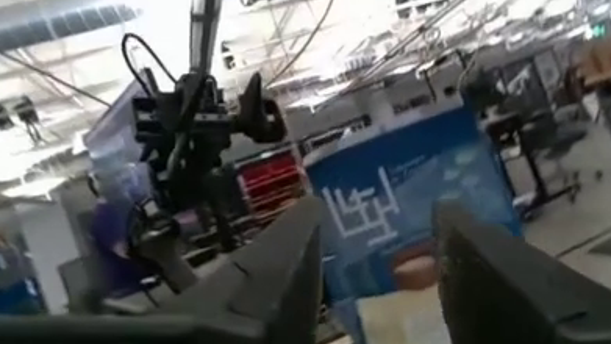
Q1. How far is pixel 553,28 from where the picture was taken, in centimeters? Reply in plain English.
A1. The distance between the lens and pixel 553,28 is 437.6cm.

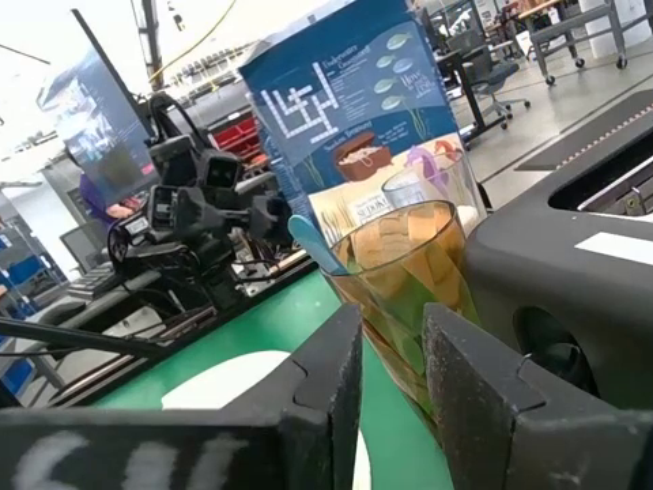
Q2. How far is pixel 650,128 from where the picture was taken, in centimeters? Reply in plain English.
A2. The distance between the lens and pixel 650,128 is 21.3cm.

